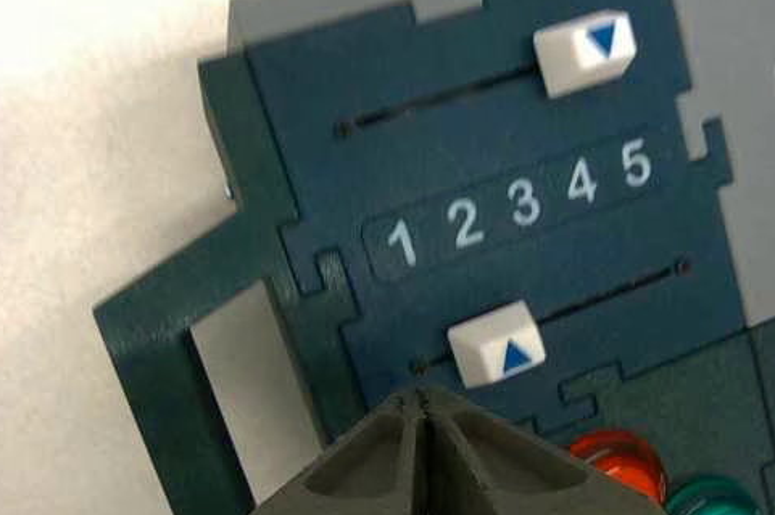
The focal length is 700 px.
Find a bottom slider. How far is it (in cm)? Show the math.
Location: (498, 343)
Edges: (456, 361), (537, 330)
Size in the image = √((537 - 456)² + (361 - 330)²) = 87 px
Actual size ≈ 1.9 cm
Distance = focal length × actual size / size in the image = 700 × 1.9 / 87 = 15.3 cm
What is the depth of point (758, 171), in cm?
17.6
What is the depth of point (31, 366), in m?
0.225
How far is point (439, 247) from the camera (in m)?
0.158
